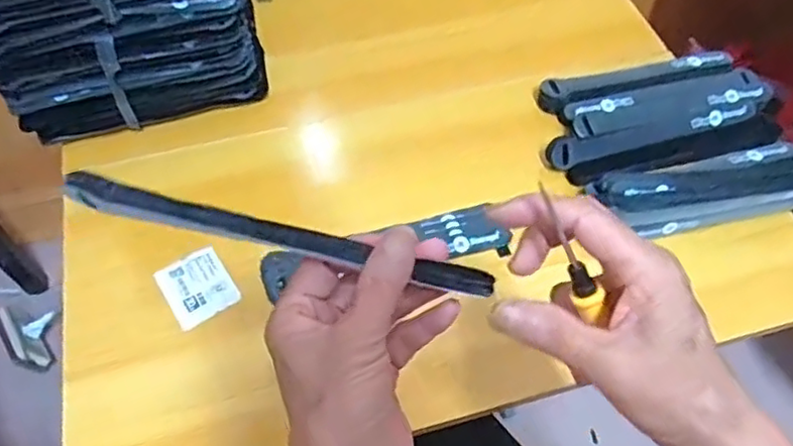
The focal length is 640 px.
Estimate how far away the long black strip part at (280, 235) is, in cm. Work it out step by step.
Edges: (63, 183), (492, 290)
Actual size ≈ 20.2 cm
Size in pixels = √((492 - 63)² + (290 - 183)²) = 442 px
Depth = focal length · actual size / size in pixels = 640 · 20.2 / 442 = 29.2 cm
